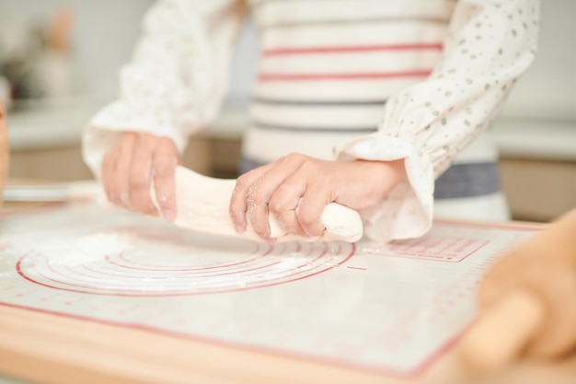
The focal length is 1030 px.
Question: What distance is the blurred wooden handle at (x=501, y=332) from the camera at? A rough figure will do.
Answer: That's 61 cm.

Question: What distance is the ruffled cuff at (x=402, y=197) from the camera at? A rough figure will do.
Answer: That's 93 cm.

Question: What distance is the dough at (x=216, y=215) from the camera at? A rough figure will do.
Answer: That's 90 cm.

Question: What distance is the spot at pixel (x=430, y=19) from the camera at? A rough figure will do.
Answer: That's 108 cm.

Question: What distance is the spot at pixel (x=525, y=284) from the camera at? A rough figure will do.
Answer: That's 63 cm.

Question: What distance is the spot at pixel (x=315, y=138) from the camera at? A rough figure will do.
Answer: That's 112 cm.

